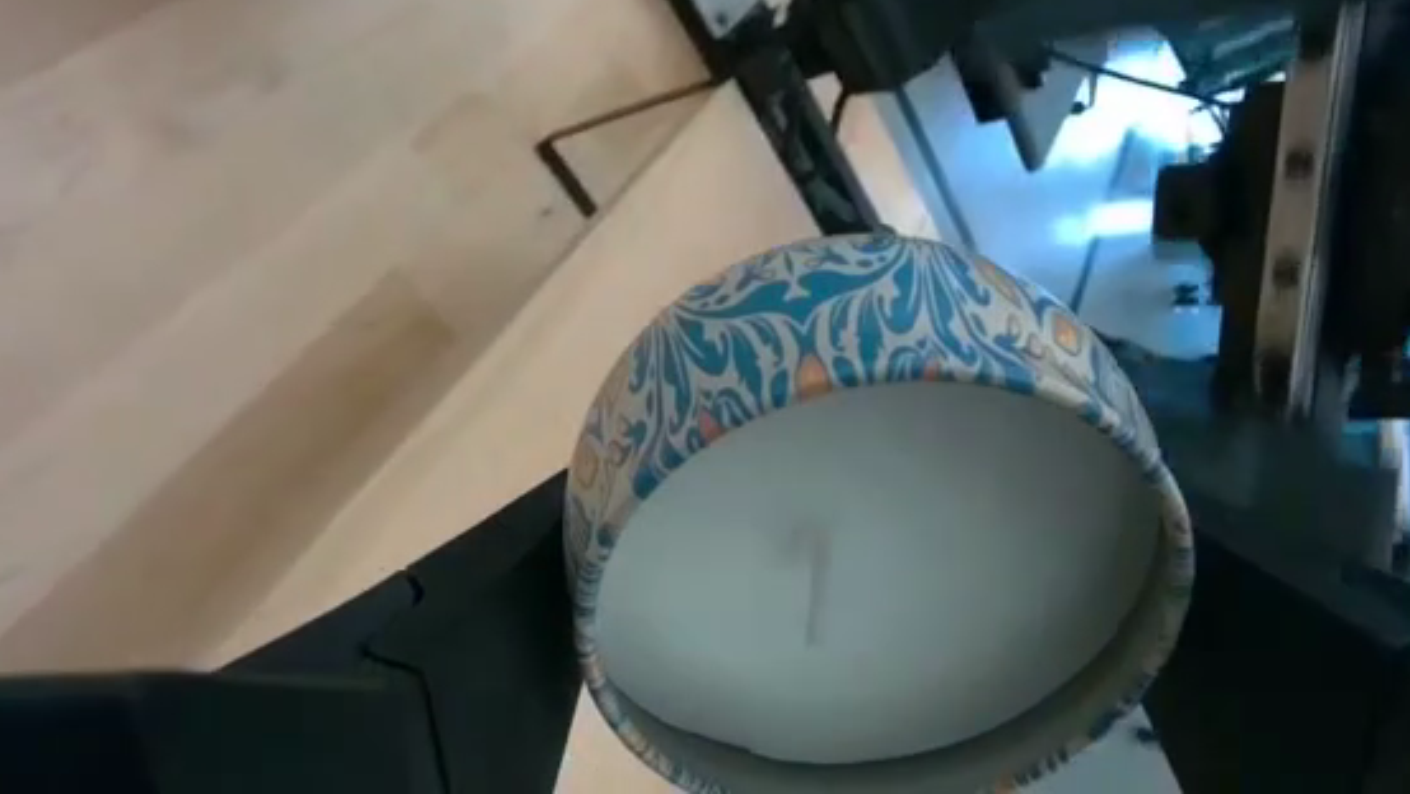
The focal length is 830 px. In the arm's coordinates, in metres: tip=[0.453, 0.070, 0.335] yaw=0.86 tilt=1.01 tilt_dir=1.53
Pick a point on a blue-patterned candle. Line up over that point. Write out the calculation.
Blue-patterned candle: pixel (876, 538)
Where the gripper would land: (109, 506)
Offset right in the image ≈ -0.018 m (measured in the arm's xy plane; from this camera angle, the point appears right of the landing spot)
Offset up in the image ≈ -0.006 m
Image right, in the arm's axes = (cos(yaw), sin(yaw)) = (cos(0.86), sin(0.86)) = (0.652, 0.758)
Image up, in the arm's axes = (-sin(yaw), cos(yaw)) = (-0.758, 0.652)
Move = offset right * image right + offset up * image up = -0.018 * (0.652, 0.758) + (-0.006) * (-0.758, 0.652) = (-0.007, -0.018) m
Target = tip + move = (0.453, 0.070) + (-0.007, -0.018) = (0.446, 0.052) m
Length of the move = sqrt((-0.007)^2 + (-0.018)^2) = 0.019 m
Lined up already (within 0.02 m)? 0.019 < 0.02, so yes
